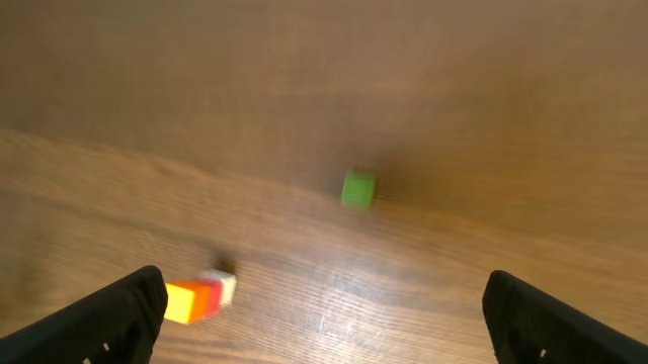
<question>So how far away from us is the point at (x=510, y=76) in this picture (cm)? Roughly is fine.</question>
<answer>32 centimeters or so.</answer>
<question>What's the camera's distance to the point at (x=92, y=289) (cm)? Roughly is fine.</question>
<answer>Roughly 36 centimeters.</answer>
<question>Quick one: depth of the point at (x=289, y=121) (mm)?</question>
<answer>About 353 millimeters from the camera.</answer>
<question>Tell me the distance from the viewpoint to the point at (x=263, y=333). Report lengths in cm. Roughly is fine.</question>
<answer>It's 32 centimeters away.</answer>
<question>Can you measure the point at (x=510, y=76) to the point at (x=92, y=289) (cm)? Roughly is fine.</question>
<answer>Roughly 49 centimeters in a straight line.</answer>
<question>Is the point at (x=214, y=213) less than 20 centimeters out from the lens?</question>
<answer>no</answer>
